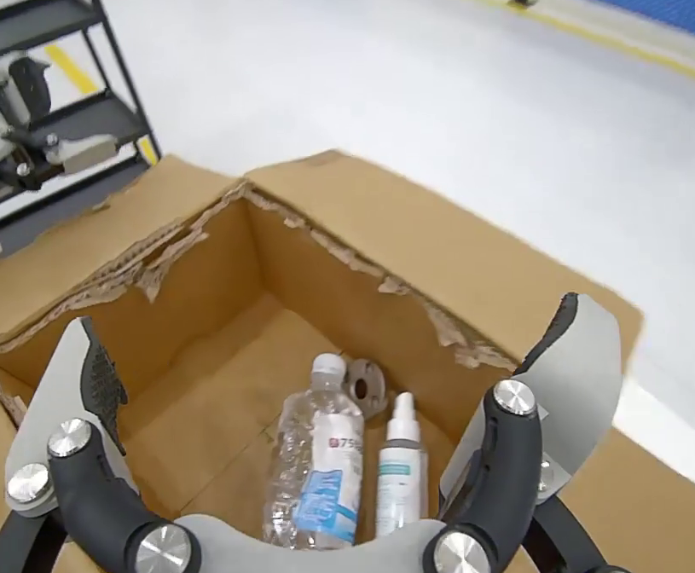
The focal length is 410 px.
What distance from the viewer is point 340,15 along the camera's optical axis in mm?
2454

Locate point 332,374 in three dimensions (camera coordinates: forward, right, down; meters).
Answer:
(0.362, -0.018, 0.080)

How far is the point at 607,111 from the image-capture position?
5.969 ft

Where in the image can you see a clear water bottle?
(317,464)

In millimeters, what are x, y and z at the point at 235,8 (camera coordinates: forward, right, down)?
(2570, -748, -1807)

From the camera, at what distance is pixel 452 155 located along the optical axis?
1648 millimetres

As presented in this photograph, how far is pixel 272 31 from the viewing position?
2.345 metres

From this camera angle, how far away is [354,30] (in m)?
2.327

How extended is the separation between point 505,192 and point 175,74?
68.89 inches

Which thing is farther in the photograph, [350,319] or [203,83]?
[203,83]

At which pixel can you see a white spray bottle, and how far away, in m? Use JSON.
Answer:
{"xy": [399, 475], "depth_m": 0.320}

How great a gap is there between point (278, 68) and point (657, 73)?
6.411 feet

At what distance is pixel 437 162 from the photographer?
64.08 inches

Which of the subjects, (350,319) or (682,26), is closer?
(350,319)

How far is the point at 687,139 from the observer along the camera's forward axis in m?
1.698

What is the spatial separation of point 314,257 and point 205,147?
1586 millimetres

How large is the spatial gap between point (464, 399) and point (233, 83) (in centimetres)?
213.1

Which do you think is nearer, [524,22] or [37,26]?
[37,26]

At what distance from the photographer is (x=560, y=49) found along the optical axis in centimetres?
216.3
